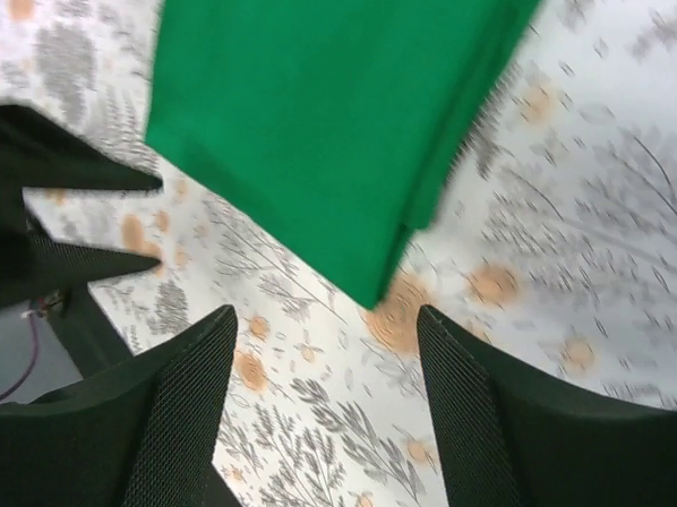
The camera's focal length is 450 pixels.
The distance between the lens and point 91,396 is 7.3 cm.
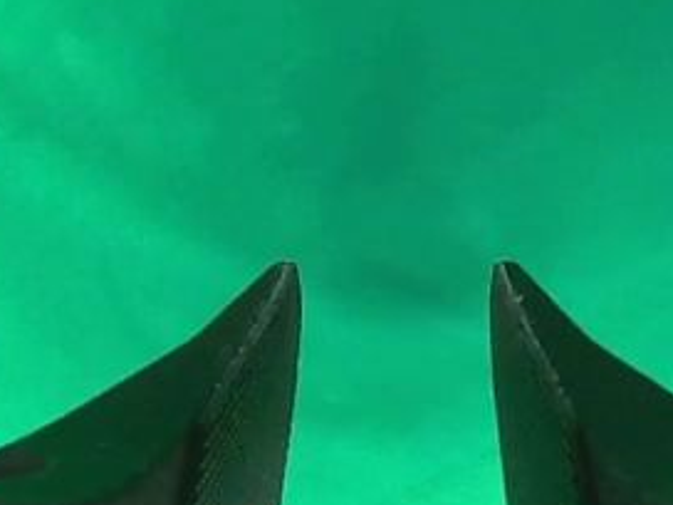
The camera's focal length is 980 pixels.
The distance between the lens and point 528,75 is 15.1 cm.
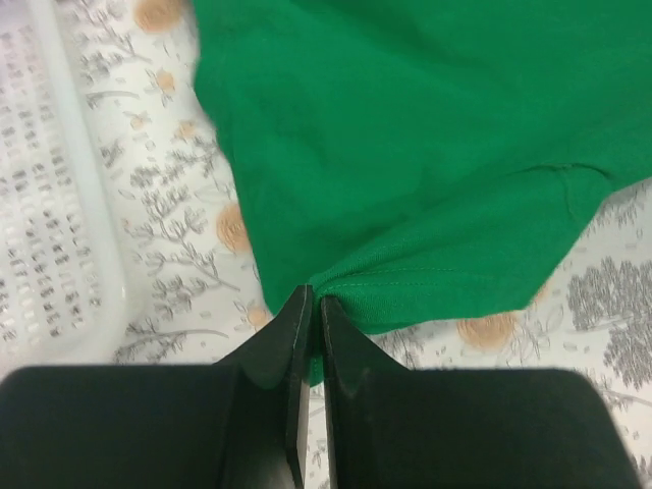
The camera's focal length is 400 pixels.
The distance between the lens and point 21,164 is 30.0 cm.
